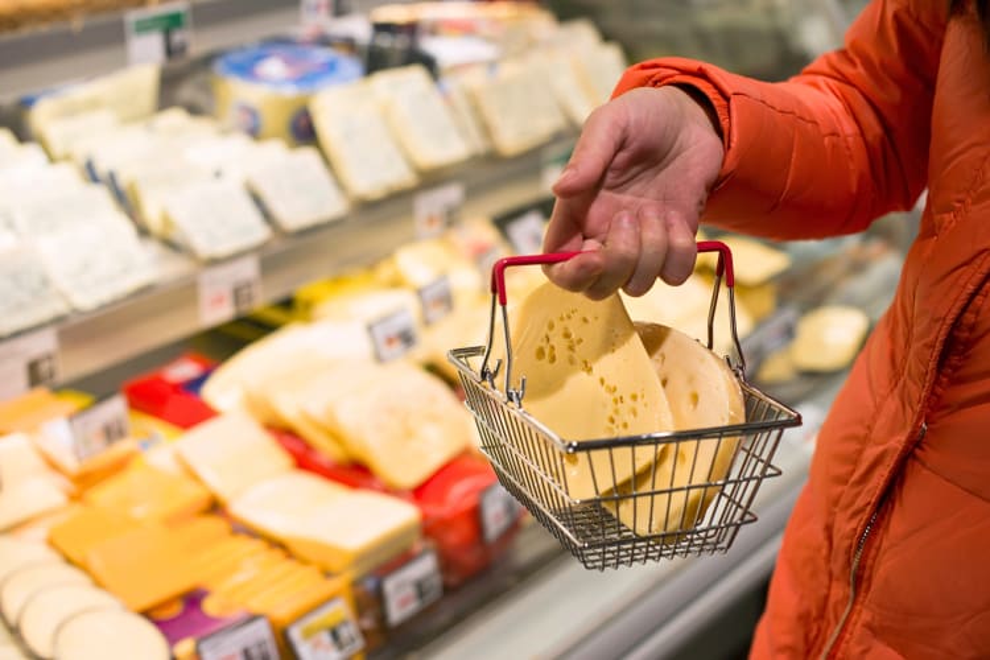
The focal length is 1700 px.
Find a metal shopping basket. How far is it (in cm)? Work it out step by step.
Pixel: (595, 514)
Opposite edges: (466, 400), (754, 495)
Apparent span = √((754 - 466)² + (495 - 400)²) = 303 px
Real span ≈ 16.4 cm
Distance from the camera = focal length · real span / apparent span = 1700 · 16.4 / 303 = 92.0 cm
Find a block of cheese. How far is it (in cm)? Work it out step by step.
Pixel: (692, 458)
Opposite edges: (663, 532), (700, 345)
Apparent span = √((700 - 663)² + (532 - 345)²) = 191 px
Real span ≈ 10.4 cm
Distance from the camera = focal length · real span / apparent span = 1700 · 10.4 / 191 = 92.6 cm
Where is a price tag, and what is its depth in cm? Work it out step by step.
Pixel: (411, 588)
Opposite edges: (386, 622), (436, 553)
Apparent span = √((436 - 386)² + (622 - 553)²) = 85 px
Real span ≈ 7.5 cm
Distance from the camera = focal length · real span / apparent span = 1700 · 7.5 / 85 = 150.0 cm
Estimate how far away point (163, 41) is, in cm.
156.5
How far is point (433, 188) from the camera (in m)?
1.678
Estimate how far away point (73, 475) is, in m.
1.504
